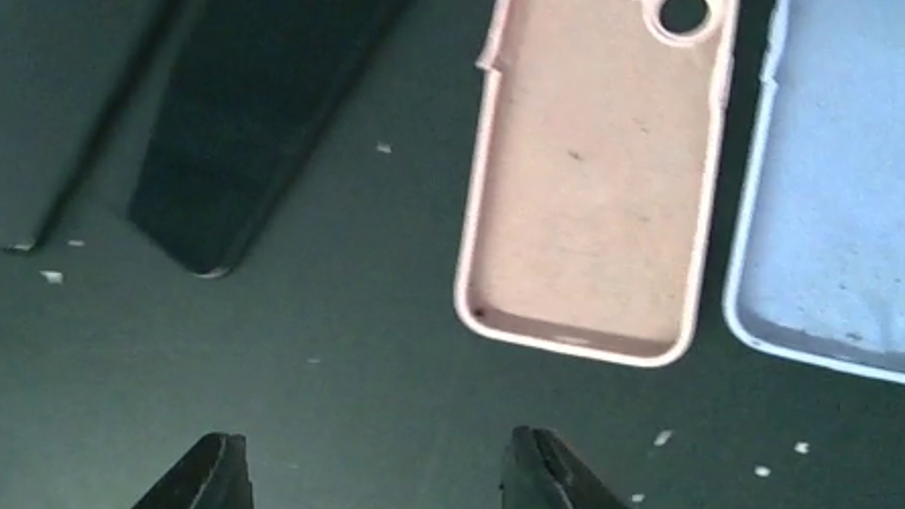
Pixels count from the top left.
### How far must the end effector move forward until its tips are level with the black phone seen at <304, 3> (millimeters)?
Approx. 236 millimeters.

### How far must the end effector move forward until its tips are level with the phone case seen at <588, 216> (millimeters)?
Approx. 168 millimeters.

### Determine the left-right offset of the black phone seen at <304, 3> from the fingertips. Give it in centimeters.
Roughly 2.7 centimeters to the left.

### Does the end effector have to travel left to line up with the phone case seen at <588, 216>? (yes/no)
No.

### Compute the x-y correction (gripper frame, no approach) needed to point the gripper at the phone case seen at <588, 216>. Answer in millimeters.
Shift 72 millimeters to the right and 52 millimeters down.

